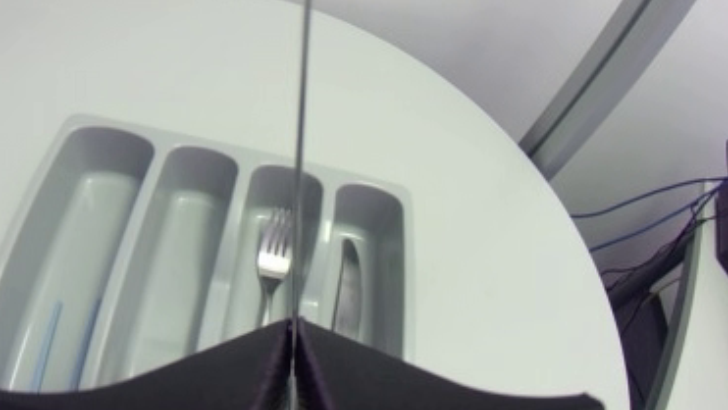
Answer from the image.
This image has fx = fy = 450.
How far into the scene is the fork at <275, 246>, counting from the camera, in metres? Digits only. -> 0.344
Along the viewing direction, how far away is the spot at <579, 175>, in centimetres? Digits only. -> 90.8
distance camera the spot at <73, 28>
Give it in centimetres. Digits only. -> 43.2
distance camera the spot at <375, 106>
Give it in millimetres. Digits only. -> 509
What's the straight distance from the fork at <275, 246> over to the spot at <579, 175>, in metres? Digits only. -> 0.794
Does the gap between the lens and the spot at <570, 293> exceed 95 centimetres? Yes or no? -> no
